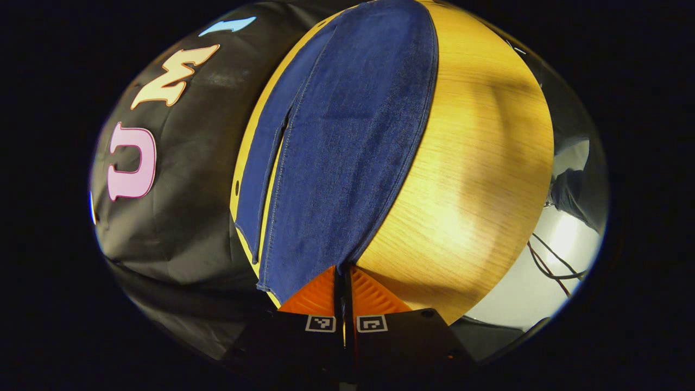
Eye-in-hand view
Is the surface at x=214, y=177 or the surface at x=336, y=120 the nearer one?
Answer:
surface at x=336, y=120
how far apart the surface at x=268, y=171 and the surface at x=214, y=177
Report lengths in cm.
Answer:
45.7
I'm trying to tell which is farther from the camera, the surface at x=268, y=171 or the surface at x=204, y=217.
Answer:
surface at x=204, y=217
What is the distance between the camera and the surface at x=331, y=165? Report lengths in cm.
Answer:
14.9
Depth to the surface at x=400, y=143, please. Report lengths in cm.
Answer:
10.5
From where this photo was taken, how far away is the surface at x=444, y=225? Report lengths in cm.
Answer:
8.6
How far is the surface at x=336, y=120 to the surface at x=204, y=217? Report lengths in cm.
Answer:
68.8
